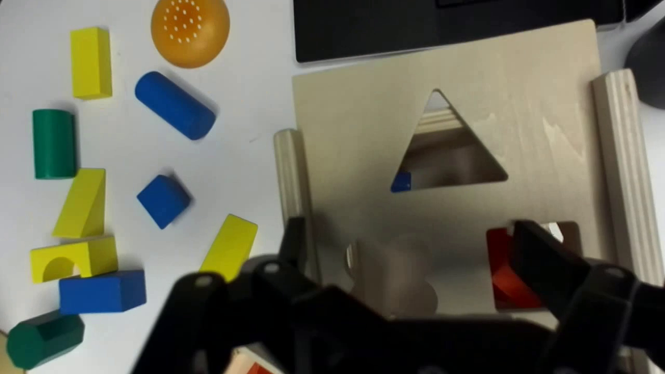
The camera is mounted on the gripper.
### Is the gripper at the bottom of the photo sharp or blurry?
It looks blurry.

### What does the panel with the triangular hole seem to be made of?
It seems to be made of light-coloured wood.

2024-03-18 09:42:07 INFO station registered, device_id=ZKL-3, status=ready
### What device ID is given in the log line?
The device ID in the log line is ZKL-3.

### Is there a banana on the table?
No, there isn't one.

### Before I go further, how long is the blue rod-shaped block near (175, 105)? (Unit: centimeters) Roughly is fine. Answer in a sentence.
Measured along its longest side, the blue rod-shaped block near (175, 105) is about 7 centimetres.

